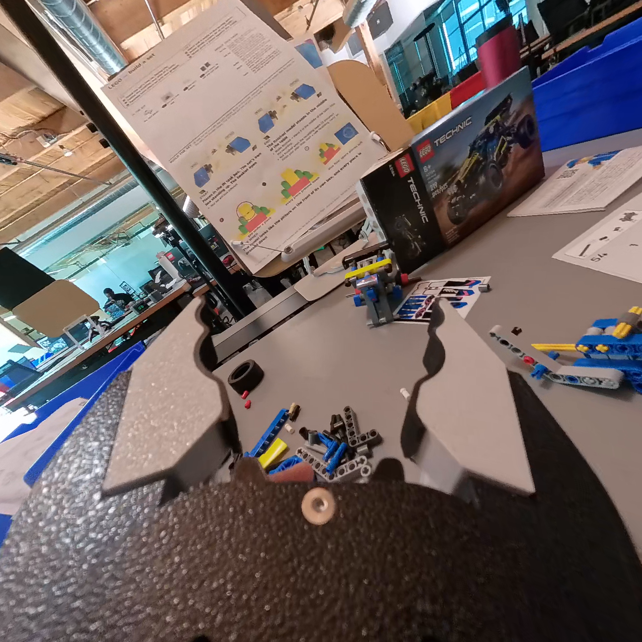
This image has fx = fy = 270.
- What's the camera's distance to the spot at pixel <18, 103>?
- 3336 mm.
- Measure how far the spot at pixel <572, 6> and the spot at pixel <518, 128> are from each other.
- 3952 mm.
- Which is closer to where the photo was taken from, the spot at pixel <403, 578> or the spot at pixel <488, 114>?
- The spot at pixel <403, 578>.
